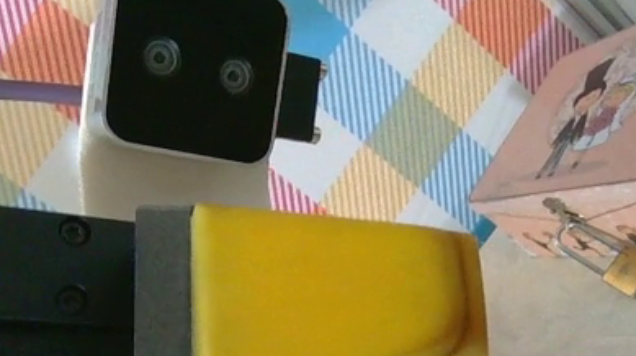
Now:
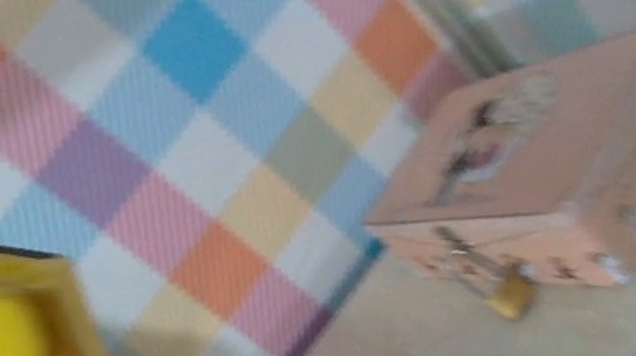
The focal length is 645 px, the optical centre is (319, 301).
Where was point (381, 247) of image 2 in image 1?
[489, 225]
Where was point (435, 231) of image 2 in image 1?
[543, 204]
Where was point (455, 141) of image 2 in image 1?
[565, 108]
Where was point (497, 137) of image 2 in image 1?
[611, 100]
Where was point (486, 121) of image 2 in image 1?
[599, 84]
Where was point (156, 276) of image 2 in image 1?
hidden
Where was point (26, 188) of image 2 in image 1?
hidden
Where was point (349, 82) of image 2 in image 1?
[452, 57]
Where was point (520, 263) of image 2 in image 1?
out of view
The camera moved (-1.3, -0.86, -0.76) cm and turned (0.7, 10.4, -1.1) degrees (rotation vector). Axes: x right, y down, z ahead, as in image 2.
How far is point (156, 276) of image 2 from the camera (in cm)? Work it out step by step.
Match in image 1: hidden, so can't triangulate
Estimated depth ~ 72.5 cm
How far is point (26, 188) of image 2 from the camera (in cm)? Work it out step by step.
Match in image 1: hidden, so can't triangulate
Estimated depth ~ 65.5 cm
